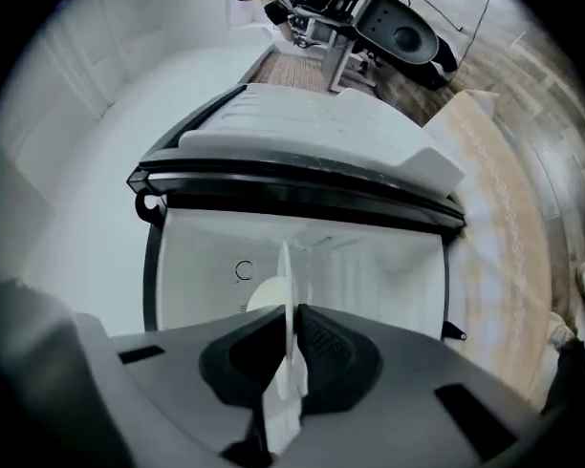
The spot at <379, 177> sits 12.6 cm from the camera.
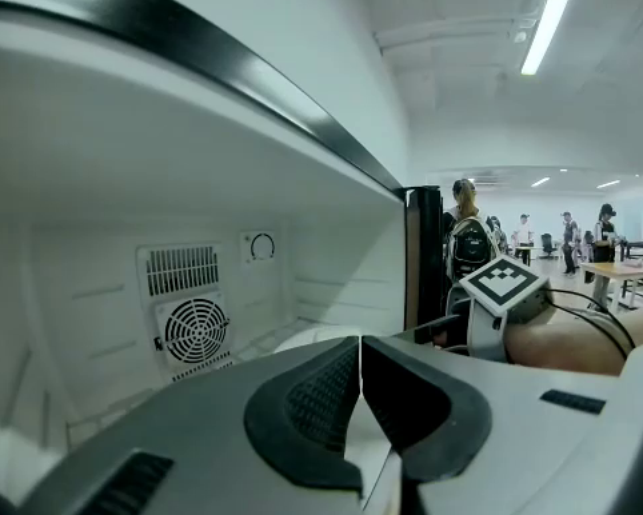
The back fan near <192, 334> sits 22.2 cm from the camera.
